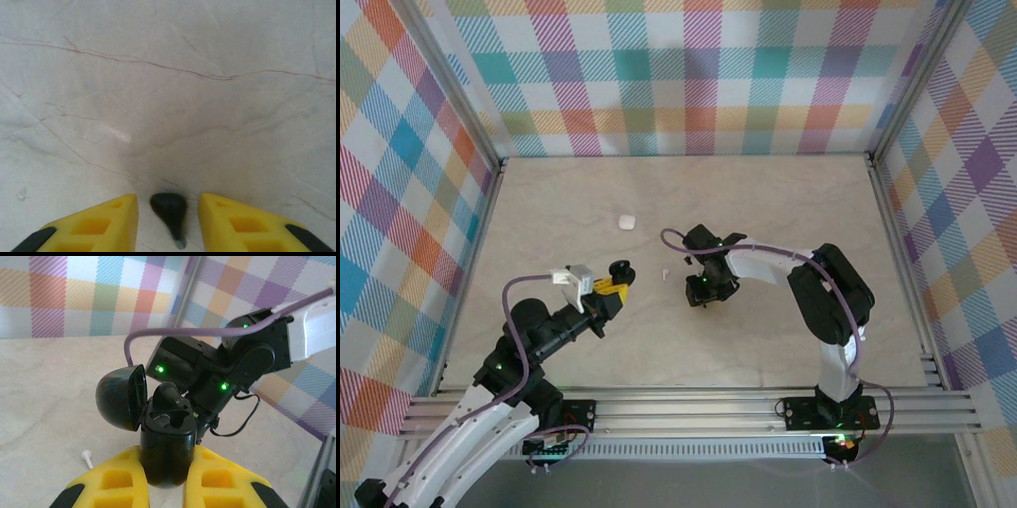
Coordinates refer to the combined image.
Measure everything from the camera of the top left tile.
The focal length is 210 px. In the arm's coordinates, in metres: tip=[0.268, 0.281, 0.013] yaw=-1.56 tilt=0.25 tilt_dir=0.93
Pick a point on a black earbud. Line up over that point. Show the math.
Black earbud: pixel (170, 210)
Going straight down, the gripper lands at: (168, 204)
Gap right in the image ≈ 0.001 m
Gap up in the image ≈ -0.001 m
Image right, in the arm's axes = (cos(yaw), sin(yaw)) = (cos(-1.56), sin(-1.56)) = (0.011, -1.000)
Image up, in the arm's axes = (-sin(yaw), cos(yaw)) = (1.000, 0.011)
Move = gap right · image right + gap up · image up = 0.001 · (0.011, -1.000) + (-0.001) · (1.000, 0.011) = (-0.001, -0.001) m
New position = tip + move = (0.268, 0.281) + (-0.001, -0.001) = (0.267, 0.280) m
Length of the move = √((-0.001)² + (-0.001)²) = 0.001 m
Lined up already (within 0.02 m)? 0.001 < 0.02, so yes
